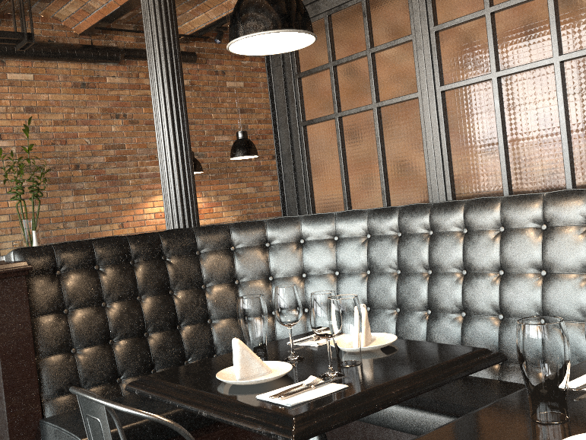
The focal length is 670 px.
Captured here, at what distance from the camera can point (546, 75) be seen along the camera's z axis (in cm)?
300

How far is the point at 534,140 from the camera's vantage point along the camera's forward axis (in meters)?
3.07

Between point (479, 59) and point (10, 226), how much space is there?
5.57 meters

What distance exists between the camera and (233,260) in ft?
11.2

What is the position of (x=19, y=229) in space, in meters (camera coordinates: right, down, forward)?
(-2.94, 0.10, 7.19)

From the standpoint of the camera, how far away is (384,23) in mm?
3679

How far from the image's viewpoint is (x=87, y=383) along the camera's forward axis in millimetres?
2919

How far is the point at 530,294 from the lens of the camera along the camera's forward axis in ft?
8.45

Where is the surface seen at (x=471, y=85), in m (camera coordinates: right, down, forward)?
(0.87, -0.65, 3.30)

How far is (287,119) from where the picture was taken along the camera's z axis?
4.30 meters

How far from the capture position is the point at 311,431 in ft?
5.20

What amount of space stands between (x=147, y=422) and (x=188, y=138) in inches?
72.7

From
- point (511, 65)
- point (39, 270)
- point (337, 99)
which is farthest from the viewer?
point (337, 99)

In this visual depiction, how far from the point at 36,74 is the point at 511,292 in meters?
6.33

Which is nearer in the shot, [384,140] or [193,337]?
[193,337]

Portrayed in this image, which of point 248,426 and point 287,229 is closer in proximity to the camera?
point 248,426

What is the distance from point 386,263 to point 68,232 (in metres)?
5.28

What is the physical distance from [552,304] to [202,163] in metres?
6.66

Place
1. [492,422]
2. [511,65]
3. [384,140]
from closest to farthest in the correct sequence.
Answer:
1. [492,422]
2. [511,65]
3. [384,140]

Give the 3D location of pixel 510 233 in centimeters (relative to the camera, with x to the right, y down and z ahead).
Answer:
(86, 5, 268)

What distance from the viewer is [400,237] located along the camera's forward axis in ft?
10.3

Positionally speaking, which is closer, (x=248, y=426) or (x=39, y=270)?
(x=248, y=426)

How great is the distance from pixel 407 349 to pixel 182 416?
1.01 metres
